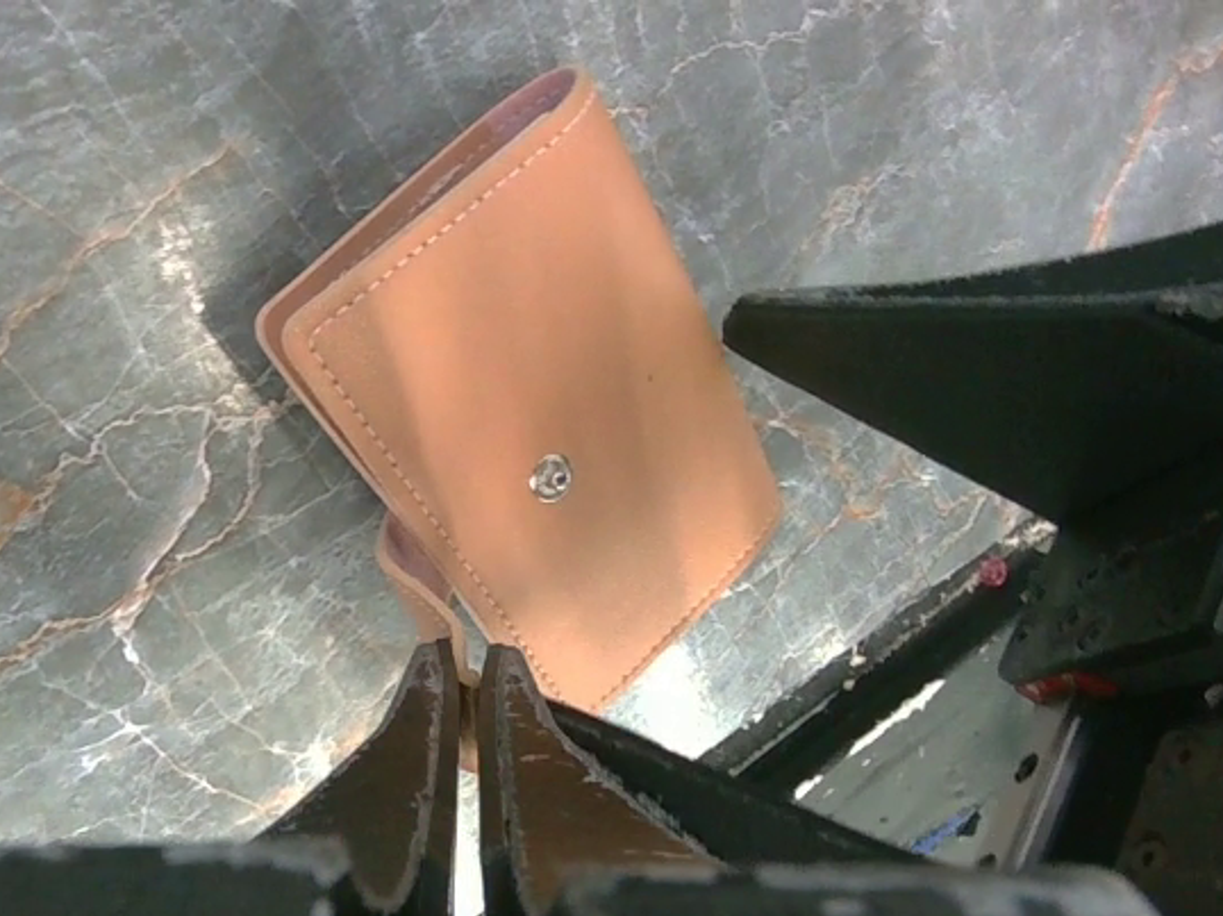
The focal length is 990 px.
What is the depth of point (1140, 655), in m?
0.156
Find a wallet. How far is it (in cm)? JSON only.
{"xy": [494, 351], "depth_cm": 16.6}
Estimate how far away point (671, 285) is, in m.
0.183
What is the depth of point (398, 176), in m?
0.171
